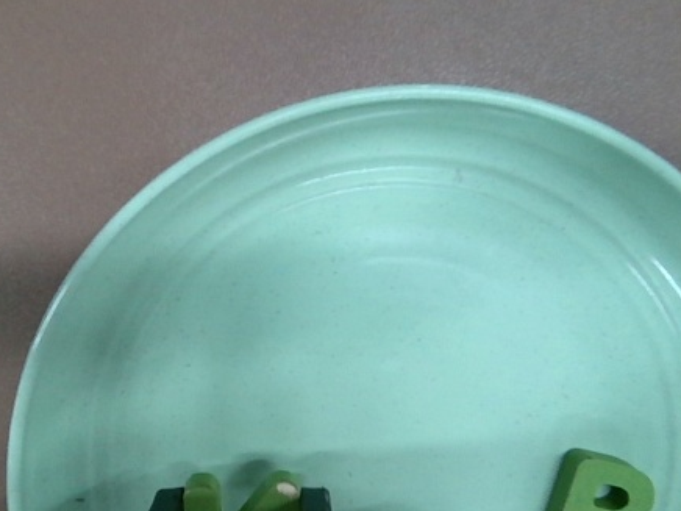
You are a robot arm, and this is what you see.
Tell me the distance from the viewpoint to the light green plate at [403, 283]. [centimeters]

16.5 cm.

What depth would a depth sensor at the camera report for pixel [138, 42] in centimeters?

15.8 cm.

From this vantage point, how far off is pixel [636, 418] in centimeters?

17.2 cm.

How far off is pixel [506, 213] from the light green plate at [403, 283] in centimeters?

3.2 cm.

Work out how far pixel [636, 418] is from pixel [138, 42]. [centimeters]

16.9 cm.

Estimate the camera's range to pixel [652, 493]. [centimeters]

16.9 cm.

